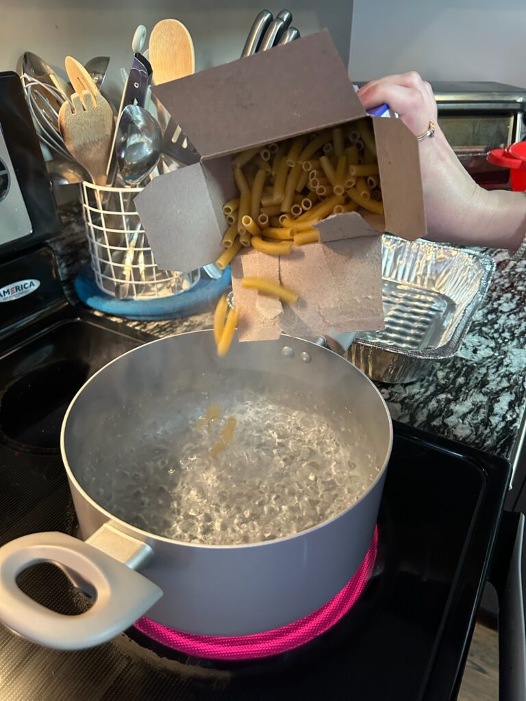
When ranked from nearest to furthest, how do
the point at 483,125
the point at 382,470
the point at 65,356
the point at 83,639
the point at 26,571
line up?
1. the point at 83,639
2. the point at 382,470
3. the point at 26,571
4. the point at 65,356
5. the point at 483,125

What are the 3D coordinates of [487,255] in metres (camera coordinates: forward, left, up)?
(0.90, -0.37, 0.16)

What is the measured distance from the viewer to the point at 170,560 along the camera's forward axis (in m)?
0.30

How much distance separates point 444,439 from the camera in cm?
50

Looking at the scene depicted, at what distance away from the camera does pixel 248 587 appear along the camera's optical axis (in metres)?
0.31

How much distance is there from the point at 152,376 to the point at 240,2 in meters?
0.74

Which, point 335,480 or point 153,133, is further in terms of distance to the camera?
point 153,133

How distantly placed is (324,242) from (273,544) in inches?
7.9

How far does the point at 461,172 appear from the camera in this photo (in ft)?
2.17

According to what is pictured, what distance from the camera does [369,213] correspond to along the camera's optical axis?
1.20ft

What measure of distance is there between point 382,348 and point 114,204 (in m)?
0.38

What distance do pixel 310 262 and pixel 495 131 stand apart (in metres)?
0.82

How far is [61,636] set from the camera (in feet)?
0.80

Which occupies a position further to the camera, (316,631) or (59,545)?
(316,631)

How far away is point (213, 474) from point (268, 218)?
0.75ft

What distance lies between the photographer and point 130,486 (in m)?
0.47

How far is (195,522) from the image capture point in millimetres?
427

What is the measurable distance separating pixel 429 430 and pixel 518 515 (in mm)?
109

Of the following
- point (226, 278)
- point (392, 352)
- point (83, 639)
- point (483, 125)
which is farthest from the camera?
point (483, 125)

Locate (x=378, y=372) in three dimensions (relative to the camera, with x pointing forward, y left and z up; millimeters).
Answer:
(573, -122, -23)

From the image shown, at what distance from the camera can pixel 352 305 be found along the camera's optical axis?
394mm

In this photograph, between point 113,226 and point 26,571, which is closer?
point 26,571

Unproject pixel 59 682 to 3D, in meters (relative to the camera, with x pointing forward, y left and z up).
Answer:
(0.34, 0.13, -0.21)
